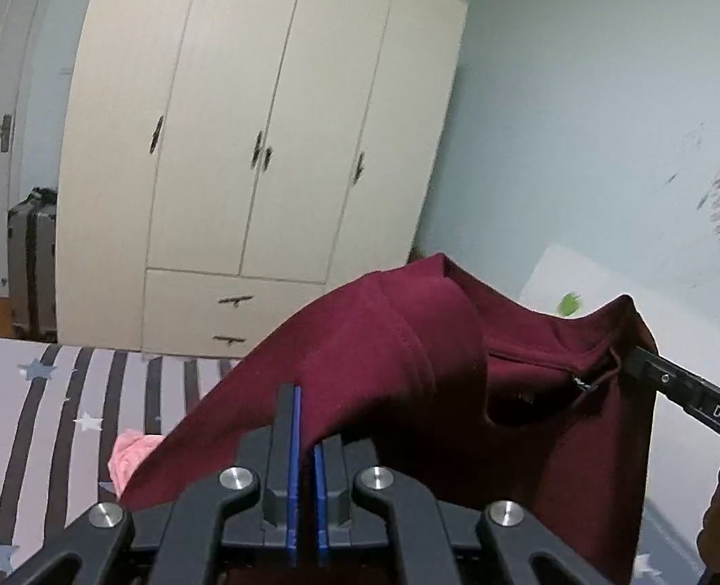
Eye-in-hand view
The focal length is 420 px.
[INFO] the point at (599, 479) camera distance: 0.20 metres
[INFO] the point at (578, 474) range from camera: 0.19 metres
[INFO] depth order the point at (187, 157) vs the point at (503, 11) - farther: the point at (503, 11)
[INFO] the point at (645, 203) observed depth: 1.23 metres
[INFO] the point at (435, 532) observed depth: 0.06 metres
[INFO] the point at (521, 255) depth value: 1.79 metres
